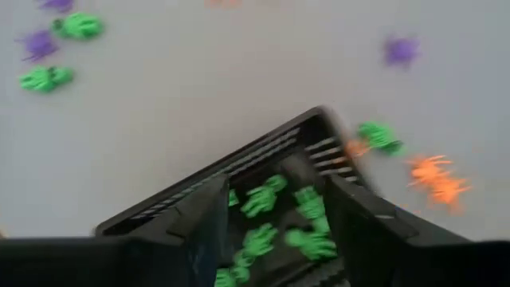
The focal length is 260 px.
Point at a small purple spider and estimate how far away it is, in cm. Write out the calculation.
Position in the image: (41, 47)
Endpoints: (32, 34), (42, 58)
Span in pixels = √((42 - 32)² + (58 - 34)²) = 26 px
Actual span ≈ 2.2 cm
Depth = focal length × actual span / span in pixels = 260 × 2.2 / 26 = 22.0 cm
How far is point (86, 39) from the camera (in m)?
0.214
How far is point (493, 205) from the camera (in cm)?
19.6
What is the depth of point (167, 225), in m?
0.063
